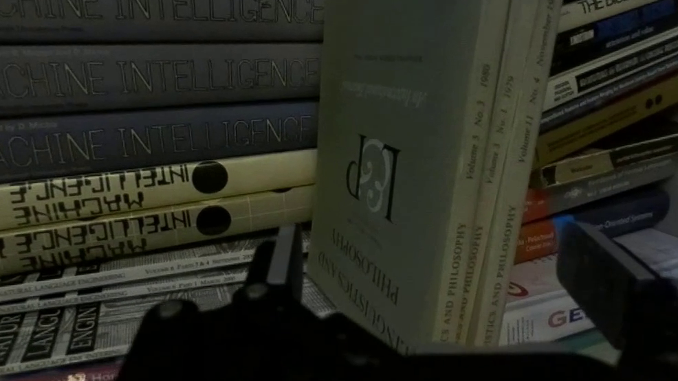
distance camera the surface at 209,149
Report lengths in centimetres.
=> Depth: 31.3 centimetres.
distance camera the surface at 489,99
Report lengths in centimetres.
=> It's about 17.7 centimetres away.
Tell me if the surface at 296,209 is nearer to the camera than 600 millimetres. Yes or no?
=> yes
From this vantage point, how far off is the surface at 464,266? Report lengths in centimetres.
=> It's about 19.8 centimetres away.
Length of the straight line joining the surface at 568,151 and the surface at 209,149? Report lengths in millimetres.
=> I'd say 320 millimetres.
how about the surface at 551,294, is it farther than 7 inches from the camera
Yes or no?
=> yes
